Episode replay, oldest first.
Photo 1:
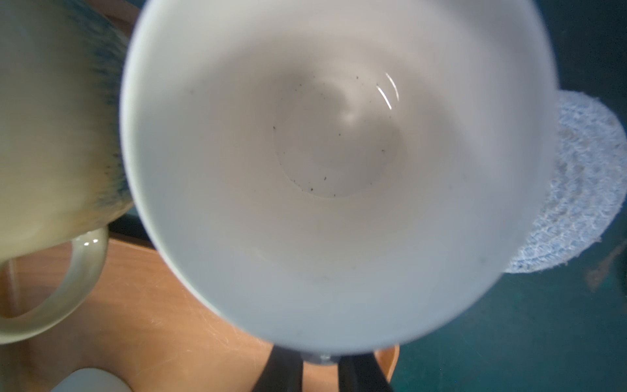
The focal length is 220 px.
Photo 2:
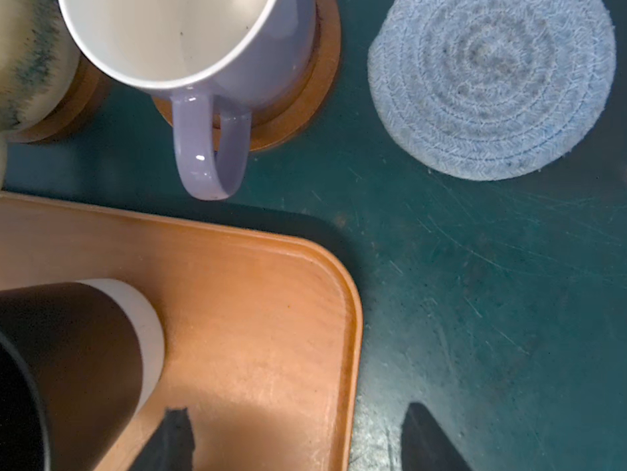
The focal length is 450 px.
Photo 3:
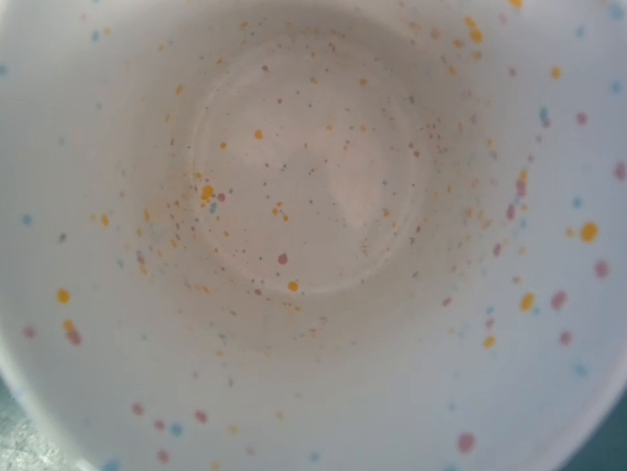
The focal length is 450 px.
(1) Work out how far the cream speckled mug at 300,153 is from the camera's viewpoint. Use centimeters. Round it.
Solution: 14 cm
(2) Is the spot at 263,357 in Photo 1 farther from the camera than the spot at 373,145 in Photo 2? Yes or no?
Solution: no
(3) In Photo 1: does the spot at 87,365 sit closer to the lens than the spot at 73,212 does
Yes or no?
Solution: no
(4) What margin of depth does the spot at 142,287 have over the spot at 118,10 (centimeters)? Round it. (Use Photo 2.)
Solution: 7 cm
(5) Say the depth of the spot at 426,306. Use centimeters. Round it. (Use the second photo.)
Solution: 23 cm
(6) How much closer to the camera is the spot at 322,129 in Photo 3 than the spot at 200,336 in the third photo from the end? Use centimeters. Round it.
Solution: 4 cm
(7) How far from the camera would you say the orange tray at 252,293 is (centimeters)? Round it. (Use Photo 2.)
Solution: 24 cm
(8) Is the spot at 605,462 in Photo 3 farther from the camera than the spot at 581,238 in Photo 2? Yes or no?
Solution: no
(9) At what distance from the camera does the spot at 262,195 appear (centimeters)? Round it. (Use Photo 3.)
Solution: 14 cm
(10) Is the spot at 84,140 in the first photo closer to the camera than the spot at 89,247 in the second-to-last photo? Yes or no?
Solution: yes
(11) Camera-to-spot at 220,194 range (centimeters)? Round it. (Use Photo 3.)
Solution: 14 cm
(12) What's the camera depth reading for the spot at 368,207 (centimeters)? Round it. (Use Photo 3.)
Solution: 14 cm
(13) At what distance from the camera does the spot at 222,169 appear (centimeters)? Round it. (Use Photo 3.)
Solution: 14 cm
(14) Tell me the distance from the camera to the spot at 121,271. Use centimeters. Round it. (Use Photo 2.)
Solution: 25 cm
